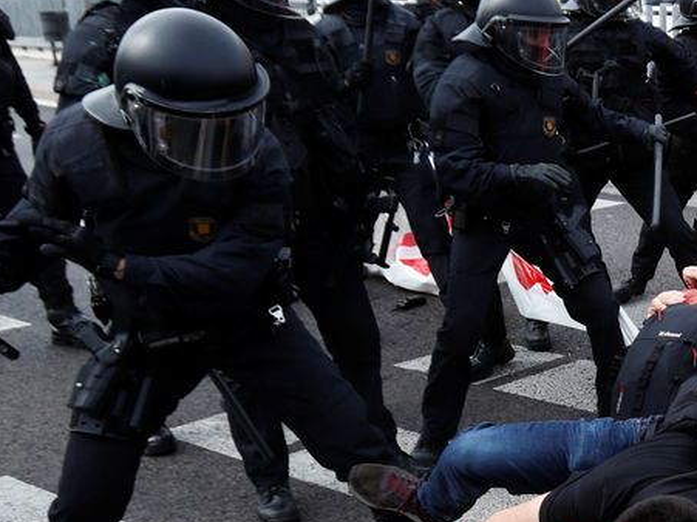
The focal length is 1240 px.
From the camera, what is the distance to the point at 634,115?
6.74m

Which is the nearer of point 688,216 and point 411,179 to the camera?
point 411,179

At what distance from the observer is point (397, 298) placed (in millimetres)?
7830

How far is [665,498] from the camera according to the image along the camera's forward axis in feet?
8.93

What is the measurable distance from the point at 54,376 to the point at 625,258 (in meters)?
3.77

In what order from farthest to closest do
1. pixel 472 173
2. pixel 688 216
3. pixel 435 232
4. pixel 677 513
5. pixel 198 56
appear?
pixel 688 216 > pixel 435 232 > pixel 472 173 > pixel 198 56 > pixel 677 513

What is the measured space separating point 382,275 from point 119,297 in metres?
4.74

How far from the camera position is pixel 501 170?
4914mm

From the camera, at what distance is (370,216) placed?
17.2ft

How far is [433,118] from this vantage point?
509cm

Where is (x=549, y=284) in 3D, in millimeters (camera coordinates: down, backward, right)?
(128, -6554, 1069)

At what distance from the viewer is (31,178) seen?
382 centimetres

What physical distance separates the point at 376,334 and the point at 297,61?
1162 millimetres

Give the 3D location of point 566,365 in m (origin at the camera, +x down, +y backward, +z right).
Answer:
(0.54, -6.33, 1.12)

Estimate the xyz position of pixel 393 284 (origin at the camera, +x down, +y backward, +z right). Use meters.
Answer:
(0.15, -8.03, 0.29)

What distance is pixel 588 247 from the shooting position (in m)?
5.13

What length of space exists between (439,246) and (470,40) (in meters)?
1.49

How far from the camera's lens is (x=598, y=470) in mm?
3046

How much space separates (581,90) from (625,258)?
263 cm

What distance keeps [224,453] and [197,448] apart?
0.15m

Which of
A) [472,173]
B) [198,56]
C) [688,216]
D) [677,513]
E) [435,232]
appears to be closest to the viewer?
[677,513]

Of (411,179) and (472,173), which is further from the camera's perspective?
(411,179)

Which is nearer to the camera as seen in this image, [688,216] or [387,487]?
[387,487]
